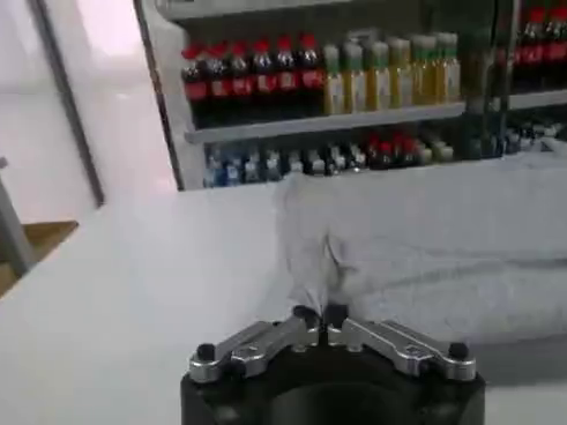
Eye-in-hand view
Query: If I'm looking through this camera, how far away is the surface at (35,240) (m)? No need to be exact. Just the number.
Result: 1.9
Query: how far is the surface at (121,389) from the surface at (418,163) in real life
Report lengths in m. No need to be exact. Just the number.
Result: 1.2
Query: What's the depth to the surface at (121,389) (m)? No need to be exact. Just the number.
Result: 0.2
